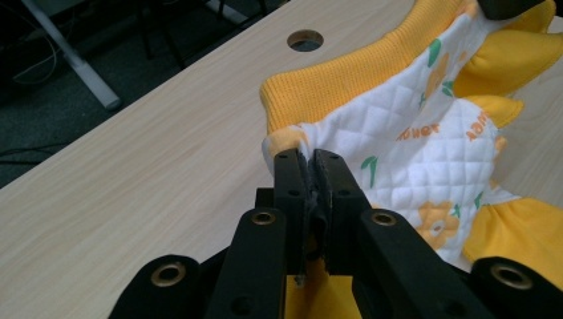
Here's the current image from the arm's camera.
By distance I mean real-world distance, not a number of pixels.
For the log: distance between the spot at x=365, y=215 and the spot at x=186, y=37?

About 1567 millimeters.

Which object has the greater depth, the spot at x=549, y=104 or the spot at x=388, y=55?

The spot at x=549, y=104.

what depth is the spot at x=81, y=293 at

About 234 millimeters.

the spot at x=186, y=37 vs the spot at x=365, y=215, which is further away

The spot at x=186, y=37.

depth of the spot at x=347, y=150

About 111 millimeters.

